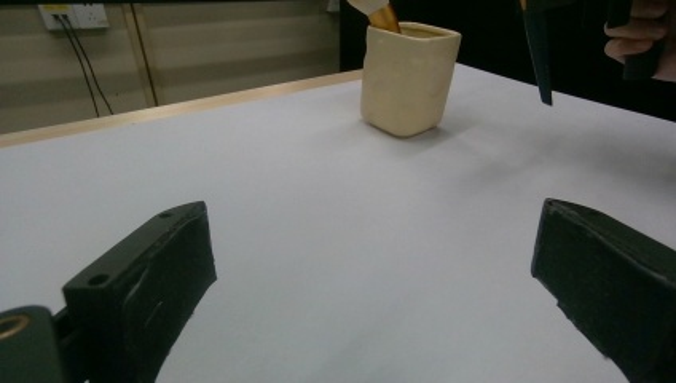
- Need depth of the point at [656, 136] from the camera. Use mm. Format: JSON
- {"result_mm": 445}
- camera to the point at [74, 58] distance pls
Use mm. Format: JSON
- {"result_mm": 1138}
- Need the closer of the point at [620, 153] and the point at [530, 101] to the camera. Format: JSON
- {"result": "point at [620, 153]"}
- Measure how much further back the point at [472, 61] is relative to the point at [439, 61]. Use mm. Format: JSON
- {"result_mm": 678}
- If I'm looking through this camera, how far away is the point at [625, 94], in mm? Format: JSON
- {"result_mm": 753}
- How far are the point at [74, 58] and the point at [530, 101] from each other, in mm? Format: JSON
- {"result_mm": 1355}
